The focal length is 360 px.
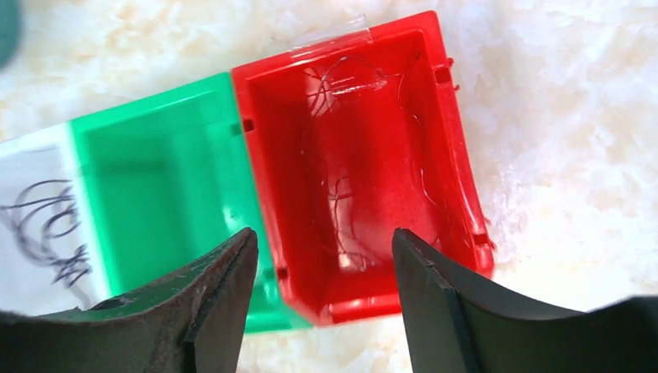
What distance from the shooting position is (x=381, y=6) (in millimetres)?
264

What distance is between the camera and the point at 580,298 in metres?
0.252

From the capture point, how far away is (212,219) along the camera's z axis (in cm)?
30.8

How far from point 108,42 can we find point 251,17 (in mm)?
136

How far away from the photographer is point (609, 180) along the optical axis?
24.1 centimetres

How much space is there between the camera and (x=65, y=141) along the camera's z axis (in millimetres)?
242

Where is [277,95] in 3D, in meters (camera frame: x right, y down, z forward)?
(-0.033, -0.059, 0.236)

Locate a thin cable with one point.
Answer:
[337, 190]

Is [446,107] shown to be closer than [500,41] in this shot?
Yes

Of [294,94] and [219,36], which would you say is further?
[219,36]

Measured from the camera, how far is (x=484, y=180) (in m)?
0.259

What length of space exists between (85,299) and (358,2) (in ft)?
1.164

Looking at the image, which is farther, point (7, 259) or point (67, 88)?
point (67, 88)

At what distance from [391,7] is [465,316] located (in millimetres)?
250

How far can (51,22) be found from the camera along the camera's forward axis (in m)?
0.329

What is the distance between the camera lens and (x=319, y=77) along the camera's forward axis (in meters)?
0.231

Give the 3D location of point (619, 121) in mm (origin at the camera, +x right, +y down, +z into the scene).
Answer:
(197, -44, 237)

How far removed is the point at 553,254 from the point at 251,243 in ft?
0.742
